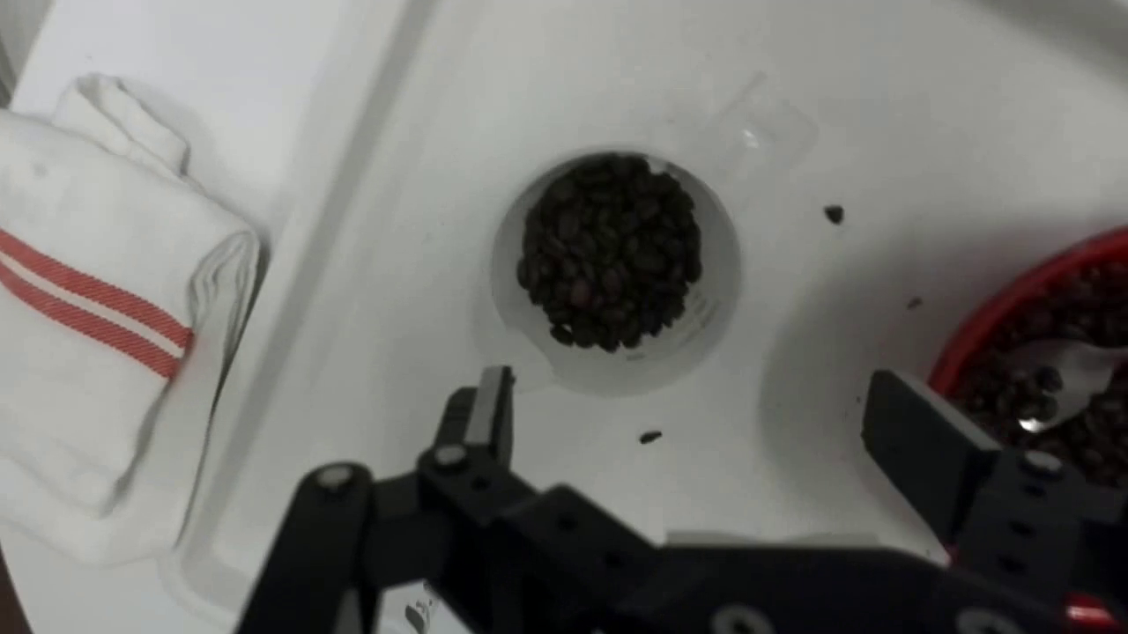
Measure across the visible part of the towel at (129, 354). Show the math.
Actual span ≈ 21.9 cm
Opposite edges: (129, 94), (129, 559)
Span in the image = 559 - 94 = 465 px
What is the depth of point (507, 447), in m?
0.133
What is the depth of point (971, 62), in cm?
25.1
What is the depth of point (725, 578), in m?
0.081
